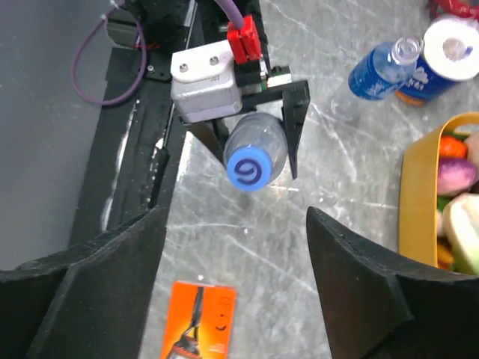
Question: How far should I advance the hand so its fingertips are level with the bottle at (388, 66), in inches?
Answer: 10.5 inches.

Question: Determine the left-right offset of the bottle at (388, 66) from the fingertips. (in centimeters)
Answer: 18.5 centimeters right.

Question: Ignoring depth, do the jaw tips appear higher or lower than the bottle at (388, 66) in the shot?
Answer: Lower.

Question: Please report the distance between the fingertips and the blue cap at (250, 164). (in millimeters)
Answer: 59 millimeters.

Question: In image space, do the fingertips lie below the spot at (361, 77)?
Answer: Yes.

